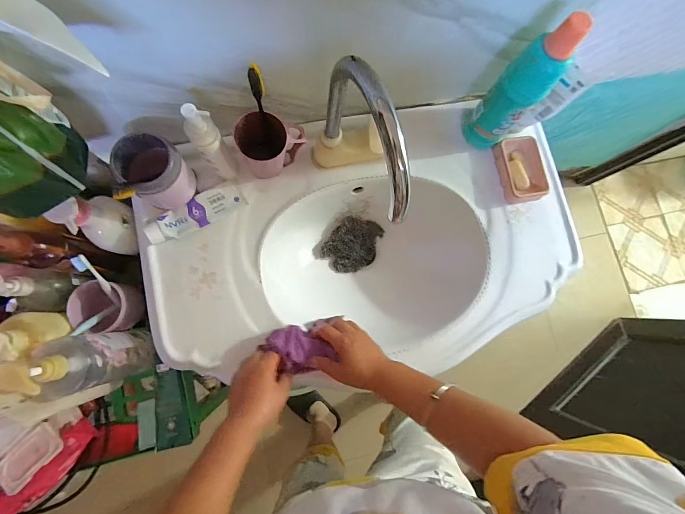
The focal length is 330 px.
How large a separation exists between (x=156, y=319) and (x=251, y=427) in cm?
25.0

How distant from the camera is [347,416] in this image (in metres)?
1.158

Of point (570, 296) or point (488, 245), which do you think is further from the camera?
point (570, 296)

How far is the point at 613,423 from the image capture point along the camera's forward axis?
128.5 centimetres

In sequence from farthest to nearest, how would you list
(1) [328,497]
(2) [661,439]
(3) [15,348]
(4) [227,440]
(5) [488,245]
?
(2) [661,439] > (5) [488,245] > (3) [15,348] > (4) [227,440] > (1) [328,497]

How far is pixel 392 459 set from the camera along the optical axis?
60.6 centimetres

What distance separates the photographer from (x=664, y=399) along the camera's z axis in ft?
3.617

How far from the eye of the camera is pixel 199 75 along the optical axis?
18.34 inches

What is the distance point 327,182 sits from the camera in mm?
600

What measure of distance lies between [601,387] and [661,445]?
0.738 ft

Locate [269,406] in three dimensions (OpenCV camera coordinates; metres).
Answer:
(-0.102, 0.208, 0.461)

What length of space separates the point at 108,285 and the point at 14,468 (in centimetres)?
34.0

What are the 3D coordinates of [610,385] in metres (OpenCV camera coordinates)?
(1.038, 0.496, 1.278)

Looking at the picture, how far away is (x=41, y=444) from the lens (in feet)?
1.813

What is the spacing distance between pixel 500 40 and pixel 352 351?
51.3cm

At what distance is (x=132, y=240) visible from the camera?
1.876 ft

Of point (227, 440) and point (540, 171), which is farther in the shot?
point (540, 171)

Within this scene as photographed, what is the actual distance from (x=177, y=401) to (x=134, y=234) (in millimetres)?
298

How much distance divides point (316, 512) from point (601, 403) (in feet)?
4.815

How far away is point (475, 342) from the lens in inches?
22.36

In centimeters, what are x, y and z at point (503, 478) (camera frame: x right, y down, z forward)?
(15.5, 21.4, 32.0)

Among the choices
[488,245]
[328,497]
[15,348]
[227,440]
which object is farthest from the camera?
[488,245]

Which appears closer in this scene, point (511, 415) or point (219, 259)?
point (511, 415)
